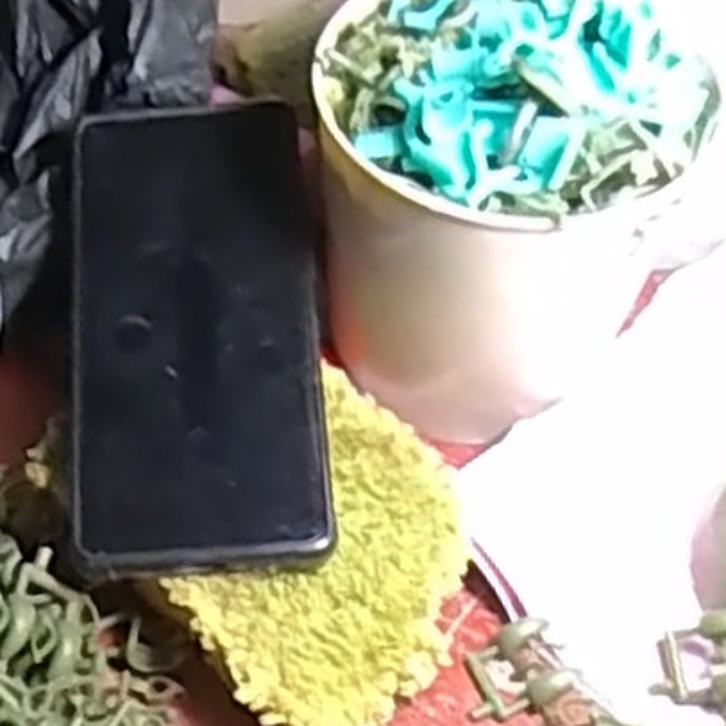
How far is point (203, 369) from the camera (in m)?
0.382
